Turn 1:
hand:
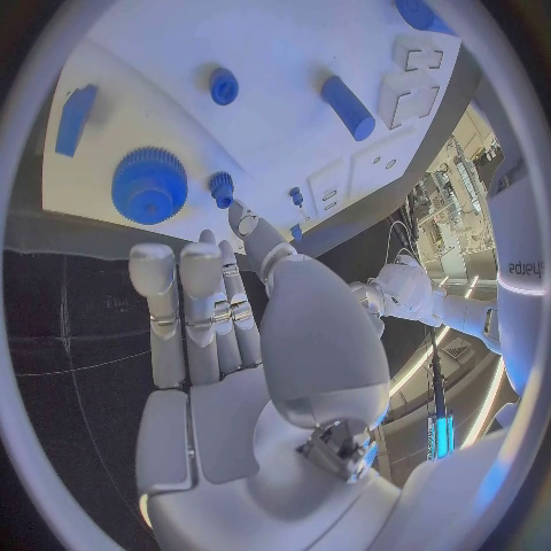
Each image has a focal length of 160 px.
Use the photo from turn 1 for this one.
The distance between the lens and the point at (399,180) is 0.264 meters.
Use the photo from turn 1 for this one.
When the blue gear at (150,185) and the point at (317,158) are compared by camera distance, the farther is the point at (317,158).
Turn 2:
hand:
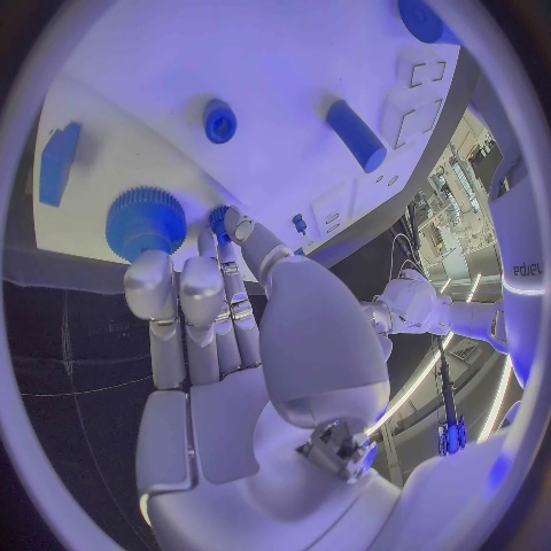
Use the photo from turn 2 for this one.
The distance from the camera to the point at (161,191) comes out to 0.080 meters.
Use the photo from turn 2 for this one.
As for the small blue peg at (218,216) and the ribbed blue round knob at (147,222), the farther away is the small blue peg.
